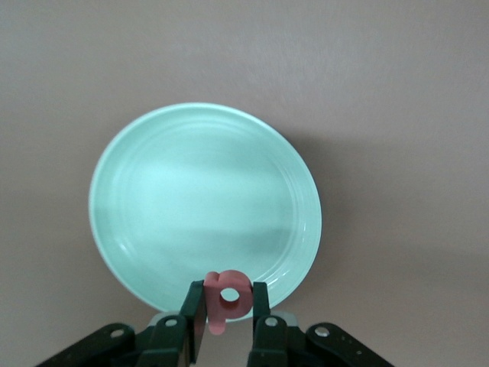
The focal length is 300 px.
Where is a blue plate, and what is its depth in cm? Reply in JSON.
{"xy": [201, 190], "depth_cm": 26.4}
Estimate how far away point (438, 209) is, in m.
0.260
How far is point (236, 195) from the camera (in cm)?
26.3
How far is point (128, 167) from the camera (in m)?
0.254
